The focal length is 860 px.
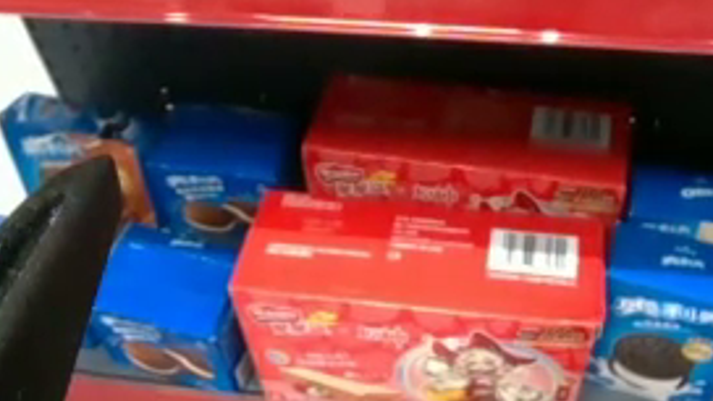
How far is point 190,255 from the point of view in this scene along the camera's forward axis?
65.9 cm

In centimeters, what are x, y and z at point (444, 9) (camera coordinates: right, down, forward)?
(3.3, -7.1, 33.0)

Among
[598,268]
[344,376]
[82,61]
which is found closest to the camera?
[598,268]

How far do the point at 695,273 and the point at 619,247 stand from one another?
51 millimetres

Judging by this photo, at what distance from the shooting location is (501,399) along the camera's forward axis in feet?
1.995

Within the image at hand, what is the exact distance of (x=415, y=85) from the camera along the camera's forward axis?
678 millimetres

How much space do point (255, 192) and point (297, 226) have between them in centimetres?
15.7

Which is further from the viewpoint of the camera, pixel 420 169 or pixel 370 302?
pixel 420 169

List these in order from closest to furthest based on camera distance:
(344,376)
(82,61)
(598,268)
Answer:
(598,268) < (344,376) < (82,61)

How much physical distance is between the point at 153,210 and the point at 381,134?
0.249 m

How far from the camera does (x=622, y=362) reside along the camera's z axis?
62.4 centimetres

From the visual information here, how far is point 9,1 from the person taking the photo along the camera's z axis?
36.4cm

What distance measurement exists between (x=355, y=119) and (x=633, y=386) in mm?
289

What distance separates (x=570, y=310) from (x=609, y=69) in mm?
224

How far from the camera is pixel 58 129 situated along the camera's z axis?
796 mm

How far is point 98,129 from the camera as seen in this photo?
0.788m

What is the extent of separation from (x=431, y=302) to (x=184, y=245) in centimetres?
21.6

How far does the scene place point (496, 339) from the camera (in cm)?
55.2

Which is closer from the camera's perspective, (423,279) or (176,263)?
(423,279)

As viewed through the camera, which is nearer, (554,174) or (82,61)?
(554,174)

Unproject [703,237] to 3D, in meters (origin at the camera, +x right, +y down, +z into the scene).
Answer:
(0.234, 0.025, 0.579)

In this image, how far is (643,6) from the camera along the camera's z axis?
319mm

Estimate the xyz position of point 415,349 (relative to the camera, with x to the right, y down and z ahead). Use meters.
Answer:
(0.040, 0.100, 0.577)
